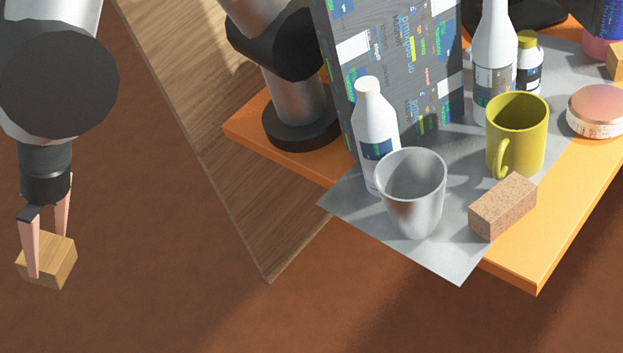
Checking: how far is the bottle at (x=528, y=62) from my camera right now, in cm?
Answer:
82.0
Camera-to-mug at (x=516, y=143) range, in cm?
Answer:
72.4
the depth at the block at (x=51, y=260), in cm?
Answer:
72.5
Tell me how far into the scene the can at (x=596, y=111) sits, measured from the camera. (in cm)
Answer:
77.8
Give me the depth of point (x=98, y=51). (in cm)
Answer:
53.1
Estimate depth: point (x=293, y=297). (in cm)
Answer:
150.6
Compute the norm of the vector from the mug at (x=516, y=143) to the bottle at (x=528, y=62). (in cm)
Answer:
16.6
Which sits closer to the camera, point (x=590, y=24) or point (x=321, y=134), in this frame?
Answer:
point (x=590, y=24)
